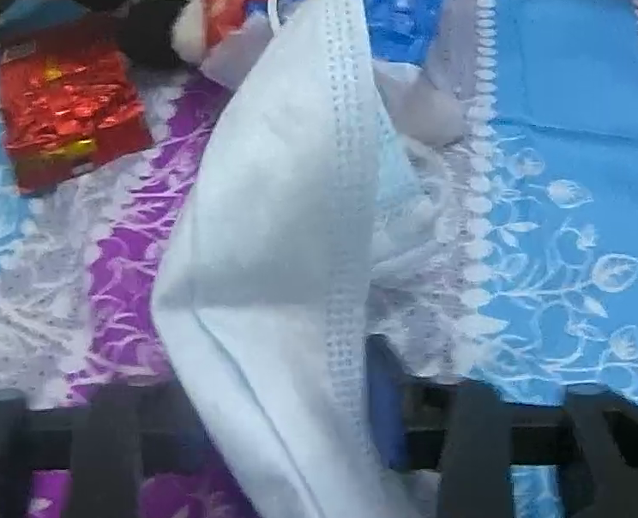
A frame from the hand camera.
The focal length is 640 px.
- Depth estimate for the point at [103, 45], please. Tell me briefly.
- The z-distance from the camera to the point at [103, 45] is 242 millimetres.
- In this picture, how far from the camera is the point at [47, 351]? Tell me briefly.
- Relative to the camera, the point at [47, 351] sits at a depth of 178 millimetres.
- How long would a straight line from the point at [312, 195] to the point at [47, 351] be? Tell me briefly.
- The point at [47, 351] lies at a distance from the point at [312, 195] of about 102 millimetres.
